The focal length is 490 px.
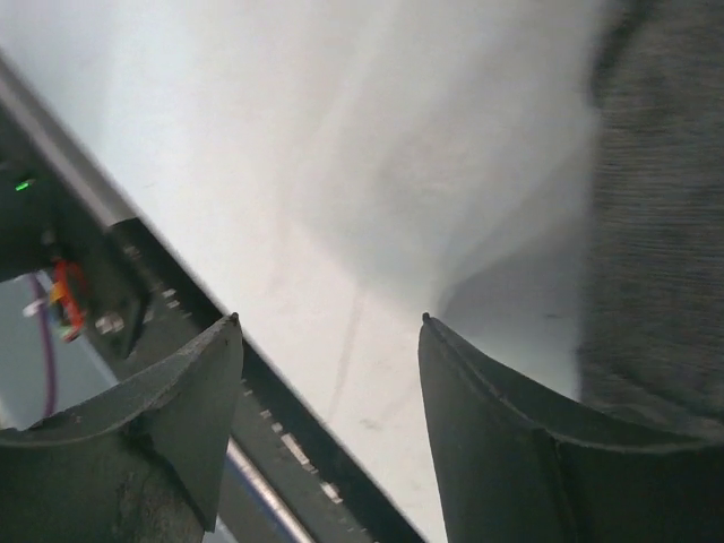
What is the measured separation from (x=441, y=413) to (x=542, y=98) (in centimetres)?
7.7

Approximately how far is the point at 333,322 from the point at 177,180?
9.6 centimetres

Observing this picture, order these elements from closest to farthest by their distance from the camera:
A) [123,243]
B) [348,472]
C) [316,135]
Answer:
1. [316,135]
2. [348,472]
3. [123,243]

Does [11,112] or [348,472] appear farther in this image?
[11,112]

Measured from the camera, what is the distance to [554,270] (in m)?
0.127

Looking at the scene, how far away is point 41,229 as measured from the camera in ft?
0.874

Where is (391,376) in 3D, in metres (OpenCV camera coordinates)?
(0.010, 0.037, 0.174)

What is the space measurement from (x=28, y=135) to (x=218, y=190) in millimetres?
160

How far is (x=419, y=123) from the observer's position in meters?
0.134

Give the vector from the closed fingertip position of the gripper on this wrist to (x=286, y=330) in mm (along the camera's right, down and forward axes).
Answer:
(-21, 8, 51)

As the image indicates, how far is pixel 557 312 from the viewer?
0.426 feet

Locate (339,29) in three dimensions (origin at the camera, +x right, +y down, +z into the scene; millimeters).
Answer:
(-6, -69, 138)

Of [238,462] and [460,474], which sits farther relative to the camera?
[238,462]

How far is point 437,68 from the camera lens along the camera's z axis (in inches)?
4.94

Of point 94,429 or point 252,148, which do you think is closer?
point 94,429

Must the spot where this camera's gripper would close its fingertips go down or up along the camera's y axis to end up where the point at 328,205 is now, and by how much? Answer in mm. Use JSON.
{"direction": "up", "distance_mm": 39}

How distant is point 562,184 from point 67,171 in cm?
25.5

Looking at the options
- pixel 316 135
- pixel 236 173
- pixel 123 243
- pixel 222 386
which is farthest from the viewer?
pixel 123 243

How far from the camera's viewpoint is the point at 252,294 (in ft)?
0.673

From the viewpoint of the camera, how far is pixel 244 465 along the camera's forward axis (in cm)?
25.9

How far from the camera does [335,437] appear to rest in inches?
8.16

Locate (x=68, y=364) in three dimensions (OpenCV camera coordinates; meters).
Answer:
(-0.232, 0.074, 0.370)

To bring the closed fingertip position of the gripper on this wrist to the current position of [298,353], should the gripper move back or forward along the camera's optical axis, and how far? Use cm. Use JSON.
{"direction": "forward", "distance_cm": 5.1}

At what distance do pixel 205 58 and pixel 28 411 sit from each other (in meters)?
0.514

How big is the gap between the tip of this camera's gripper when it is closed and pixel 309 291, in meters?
0.037

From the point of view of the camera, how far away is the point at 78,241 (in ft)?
0.876

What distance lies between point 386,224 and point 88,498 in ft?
0.371
